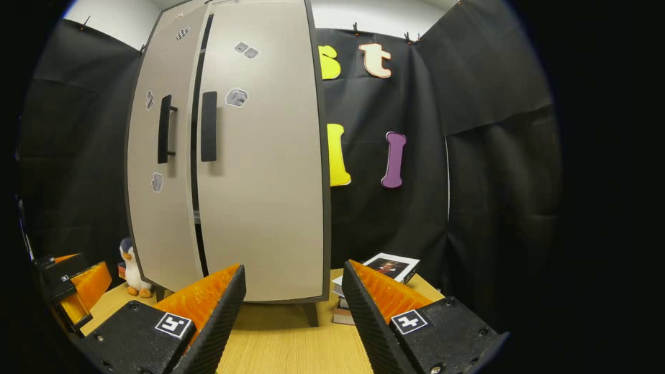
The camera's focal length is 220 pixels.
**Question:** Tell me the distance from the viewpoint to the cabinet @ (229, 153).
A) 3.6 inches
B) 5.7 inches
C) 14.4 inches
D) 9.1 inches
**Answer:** C

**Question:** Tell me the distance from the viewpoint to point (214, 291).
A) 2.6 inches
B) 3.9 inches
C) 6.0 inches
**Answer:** B

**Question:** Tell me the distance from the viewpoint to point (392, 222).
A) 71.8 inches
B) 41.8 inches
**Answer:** B

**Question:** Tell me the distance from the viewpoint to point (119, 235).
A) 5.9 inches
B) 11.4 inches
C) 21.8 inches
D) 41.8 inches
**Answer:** C

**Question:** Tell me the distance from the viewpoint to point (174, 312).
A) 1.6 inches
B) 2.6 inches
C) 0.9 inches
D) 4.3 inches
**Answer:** B

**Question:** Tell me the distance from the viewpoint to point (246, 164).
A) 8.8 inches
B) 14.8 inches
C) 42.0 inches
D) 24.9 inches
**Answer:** B

